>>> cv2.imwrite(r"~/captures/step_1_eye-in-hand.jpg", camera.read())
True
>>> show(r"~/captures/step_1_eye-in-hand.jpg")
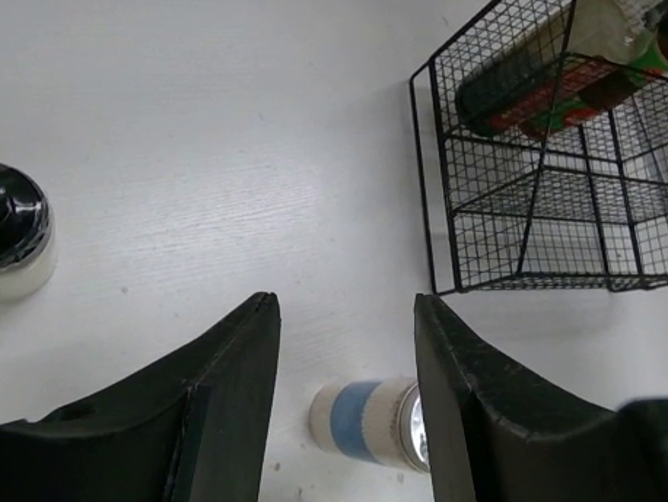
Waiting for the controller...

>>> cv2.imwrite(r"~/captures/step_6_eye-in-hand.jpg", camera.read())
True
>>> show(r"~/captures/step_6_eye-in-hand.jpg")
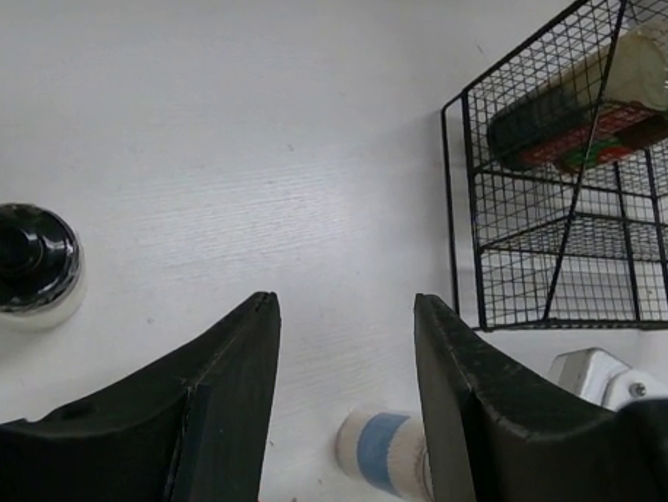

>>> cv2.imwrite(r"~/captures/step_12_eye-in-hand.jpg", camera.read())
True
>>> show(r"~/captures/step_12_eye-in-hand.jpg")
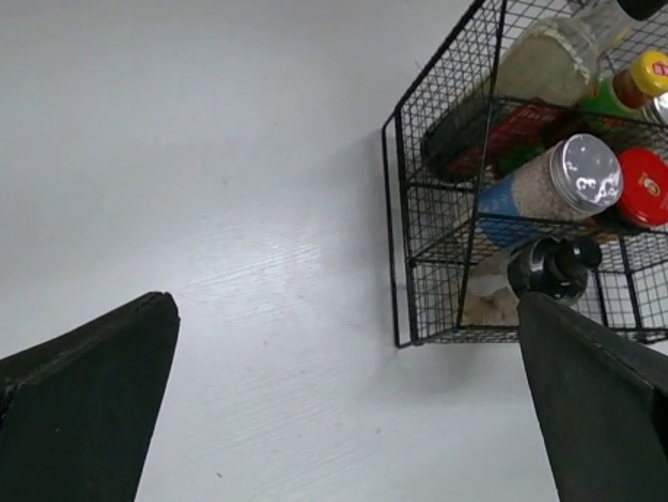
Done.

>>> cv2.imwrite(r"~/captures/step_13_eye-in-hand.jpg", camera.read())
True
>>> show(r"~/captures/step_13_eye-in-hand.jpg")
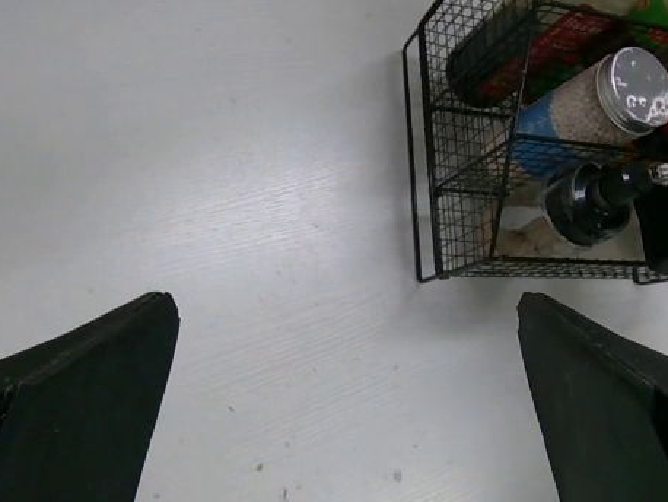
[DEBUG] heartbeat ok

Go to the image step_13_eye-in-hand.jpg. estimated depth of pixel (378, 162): 20in
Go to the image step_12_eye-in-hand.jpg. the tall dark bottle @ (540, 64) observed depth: 16in
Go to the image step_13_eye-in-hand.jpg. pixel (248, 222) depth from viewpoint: 18in
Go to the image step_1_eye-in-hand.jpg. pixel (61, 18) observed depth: 17in
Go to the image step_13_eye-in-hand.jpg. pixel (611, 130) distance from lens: 14in
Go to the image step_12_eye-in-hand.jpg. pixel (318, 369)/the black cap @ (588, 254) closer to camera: the black cap @ (588, 254)
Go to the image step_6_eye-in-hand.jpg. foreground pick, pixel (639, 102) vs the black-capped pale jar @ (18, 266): the black-capped pale jar @ (18, 266)
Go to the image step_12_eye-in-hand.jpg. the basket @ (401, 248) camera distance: 21in
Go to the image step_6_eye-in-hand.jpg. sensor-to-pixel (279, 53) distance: 20in
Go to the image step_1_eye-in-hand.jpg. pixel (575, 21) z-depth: 17in
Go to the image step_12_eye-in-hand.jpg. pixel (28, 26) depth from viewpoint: 20in
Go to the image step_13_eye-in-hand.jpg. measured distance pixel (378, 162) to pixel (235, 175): 5in
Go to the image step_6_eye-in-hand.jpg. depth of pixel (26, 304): 12in
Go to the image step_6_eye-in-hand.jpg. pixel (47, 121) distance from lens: 17in
